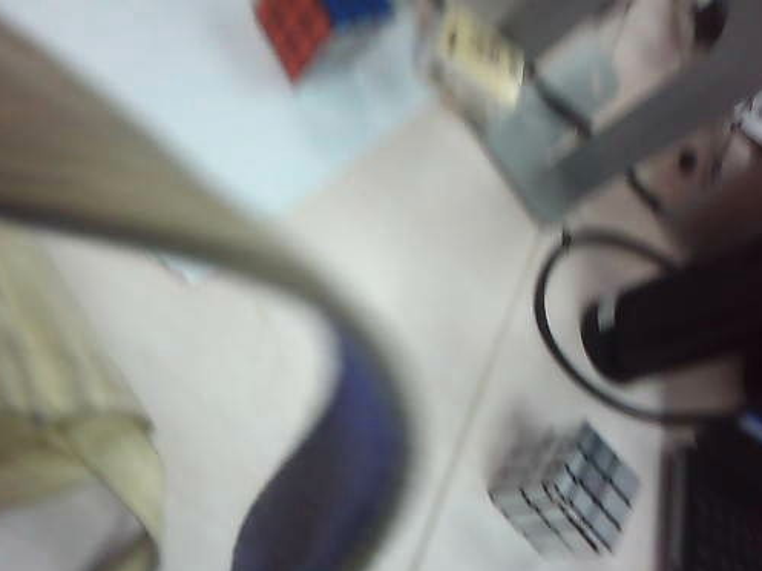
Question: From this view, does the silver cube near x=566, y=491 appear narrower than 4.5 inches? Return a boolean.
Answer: True

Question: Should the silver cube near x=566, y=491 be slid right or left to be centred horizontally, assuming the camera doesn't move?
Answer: Left

